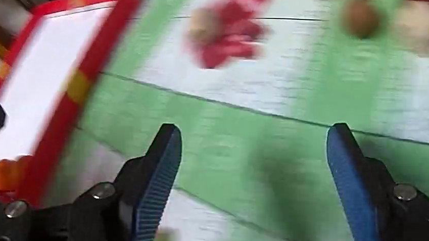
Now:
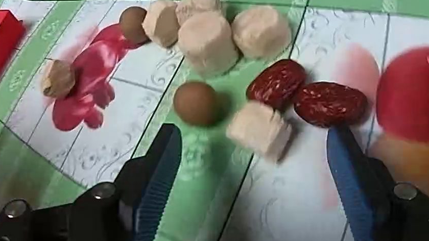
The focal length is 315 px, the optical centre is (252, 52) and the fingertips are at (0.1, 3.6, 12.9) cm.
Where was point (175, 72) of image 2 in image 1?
[326, 4]
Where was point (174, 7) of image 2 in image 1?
out of view
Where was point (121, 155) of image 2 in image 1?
[285, 75]
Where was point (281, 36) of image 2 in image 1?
out of view
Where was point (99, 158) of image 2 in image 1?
[262, 83]
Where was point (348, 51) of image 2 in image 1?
out of view
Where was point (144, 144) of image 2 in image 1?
[308, 62]
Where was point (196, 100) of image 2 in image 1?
[362, 14]
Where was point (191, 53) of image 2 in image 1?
out of view
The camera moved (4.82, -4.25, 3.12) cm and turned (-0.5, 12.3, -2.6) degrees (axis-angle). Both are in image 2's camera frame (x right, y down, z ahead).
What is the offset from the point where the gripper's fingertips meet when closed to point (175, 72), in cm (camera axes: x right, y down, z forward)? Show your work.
Same point in image 1: (326, 4)
Lens distortion: small
With the camera's turn undone = (326, 4) rotated by (0.5, -12.3, 2.6) degrees = (259, 4)
Disparity in x = 259 - 175 = 84 px
Pixels from centre = 259 - 252 = 7 px
Depth = (focal length · move right - pixels from centre · move ahead) / disparity = (315 · 4.82 - 7 · 3.12) / 84 = (1518.3 - 21.84) / 84 = 1496.46 / 84 = 17.8 cm
Right of the camera = (x - centre x) · depth / focal length = (175 - 252) · 17.8 / 315 = -4.4 cm
Down from the camera = (y - centre y) · depth / focal length = (72 - 52) · 17.8 / 315 = 1.1 cm
From the fingertips = (right, down, depth) - fingertips = (-4.4, 1.1, 17.8) - (0.1, 3.6, 12.9) = (-4.5, -2.5, 4.9) cm
Is that point where the fingertips would close? no
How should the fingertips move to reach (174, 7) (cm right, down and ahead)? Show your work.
Same point in image 1: out of view, so can't triangulate
Estimated depth ≈ 17.7 cm
Right of the camera = (x - centre x) · depth / focal length = (174 - 252) · 17.7 / 315 = -4.4 cm
Down from the camera = (y - centre y) · depth / focal length = (7 - 52) · 17.7 / 315 = -2.5 cm
From the fingertips = (right, down, depth) - fingertips = (-4.4, -2.5, 17.7) - (0.1, 3.6, 12.9) = (-4.5, -6.1, 4.8) cm
Is that point where the fingertips would close? no
